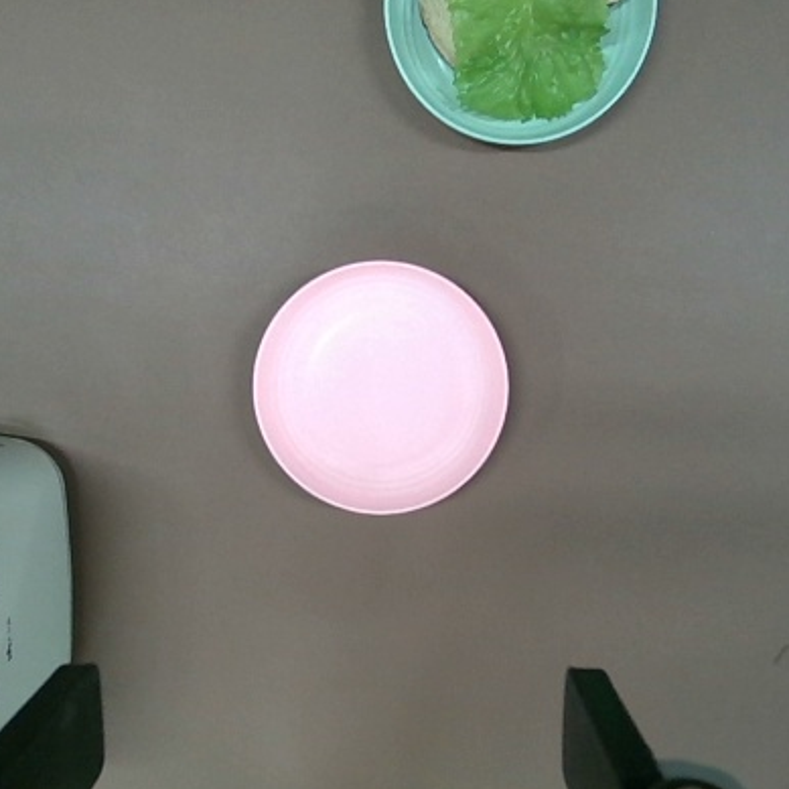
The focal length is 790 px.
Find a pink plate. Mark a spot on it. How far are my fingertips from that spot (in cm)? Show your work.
Where the fingertips would meet: at (332, 715), depth ≈ 16.4 cm
Pink plate: at (380, 386), depth ≈ 63.4 cm
Forward = object depth − fingertip depth = 63.4 − 16.4 = 47.0 cm
Right of the fingertips ≈ 0.9 cm
Down from the fingertips ≈ -8.8 cm
Distance = √(forward² + right² + down²) = √(47.0² + 0.9² + (-8.8)²) = 47.8 cm
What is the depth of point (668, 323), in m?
0.624
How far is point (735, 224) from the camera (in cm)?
61.1
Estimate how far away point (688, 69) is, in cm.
59.7
